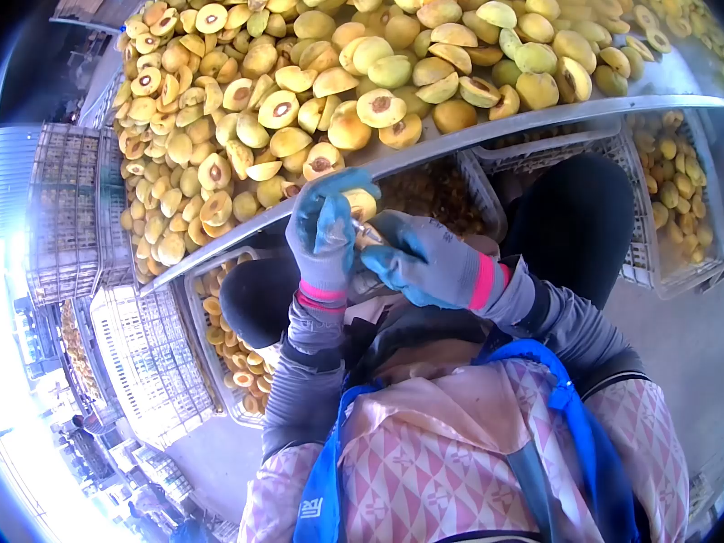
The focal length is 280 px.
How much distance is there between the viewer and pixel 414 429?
0.669 ft

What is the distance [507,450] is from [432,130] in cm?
38.5

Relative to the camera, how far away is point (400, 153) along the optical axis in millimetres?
327

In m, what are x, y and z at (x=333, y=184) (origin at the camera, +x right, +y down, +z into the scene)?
(-0.025, -0.076, 0.232)

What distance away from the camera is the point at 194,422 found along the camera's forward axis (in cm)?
67.6

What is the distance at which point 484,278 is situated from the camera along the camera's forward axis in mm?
218

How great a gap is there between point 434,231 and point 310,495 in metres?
0.253

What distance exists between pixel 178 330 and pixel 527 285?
98.5 centimetres

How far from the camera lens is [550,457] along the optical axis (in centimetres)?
12.3

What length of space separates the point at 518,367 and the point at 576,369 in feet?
0.247

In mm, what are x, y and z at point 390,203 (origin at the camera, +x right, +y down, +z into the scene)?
(73, -176, 705)

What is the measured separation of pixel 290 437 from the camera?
0.918 feet

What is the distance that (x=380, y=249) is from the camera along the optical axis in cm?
24.1

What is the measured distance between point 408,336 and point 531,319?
0.593ft

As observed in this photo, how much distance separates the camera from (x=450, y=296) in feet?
0.736

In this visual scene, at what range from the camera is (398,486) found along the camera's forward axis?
16.1cm

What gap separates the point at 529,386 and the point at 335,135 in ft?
1.221

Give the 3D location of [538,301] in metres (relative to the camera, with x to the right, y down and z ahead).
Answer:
(0.167, 0.029, 0.225)
